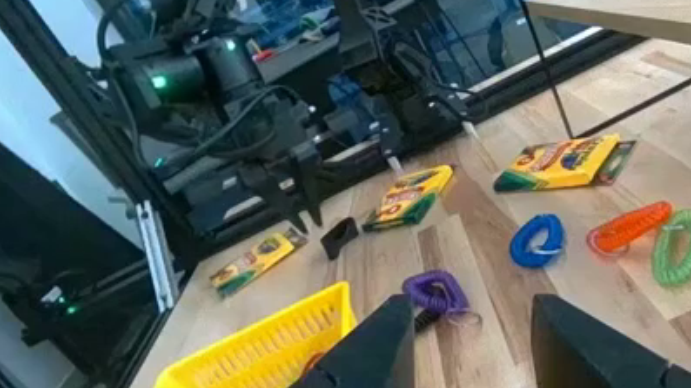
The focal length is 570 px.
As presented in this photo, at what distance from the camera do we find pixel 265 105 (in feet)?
1.738

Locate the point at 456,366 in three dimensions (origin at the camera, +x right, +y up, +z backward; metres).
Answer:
(0.070, -0.109, -0.344)

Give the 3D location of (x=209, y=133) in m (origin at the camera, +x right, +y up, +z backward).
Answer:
(-0.122, 0.055, -0.547)

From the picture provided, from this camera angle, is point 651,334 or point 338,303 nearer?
point 651,334

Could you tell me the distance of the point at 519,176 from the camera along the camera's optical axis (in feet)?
1.640

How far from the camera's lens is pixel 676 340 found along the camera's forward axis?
0.873 ft

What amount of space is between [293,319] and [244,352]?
4.4cm

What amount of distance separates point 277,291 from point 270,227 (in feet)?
0.684

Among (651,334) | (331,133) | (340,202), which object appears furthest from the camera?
(340,202)

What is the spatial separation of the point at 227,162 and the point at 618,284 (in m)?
0.368

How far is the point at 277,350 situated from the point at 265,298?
0.597 feet

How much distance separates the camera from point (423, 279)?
1.368 ft

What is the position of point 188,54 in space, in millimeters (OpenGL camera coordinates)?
(-137, 124, -537)

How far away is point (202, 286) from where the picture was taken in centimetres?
71.8

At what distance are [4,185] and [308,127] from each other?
2.641m

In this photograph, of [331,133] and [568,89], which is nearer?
[331,133]

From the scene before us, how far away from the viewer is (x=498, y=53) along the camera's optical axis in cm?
352.1

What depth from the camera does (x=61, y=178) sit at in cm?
315.7

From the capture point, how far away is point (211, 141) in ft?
1.765

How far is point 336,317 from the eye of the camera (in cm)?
39.7

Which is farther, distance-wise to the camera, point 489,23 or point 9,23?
point 489,23

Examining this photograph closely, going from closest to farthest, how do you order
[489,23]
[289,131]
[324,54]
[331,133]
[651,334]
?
[651,334] < [289,131] < [331,133] < [324,54] < [489,23]

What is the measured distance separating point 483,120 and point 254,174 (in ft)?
1.064
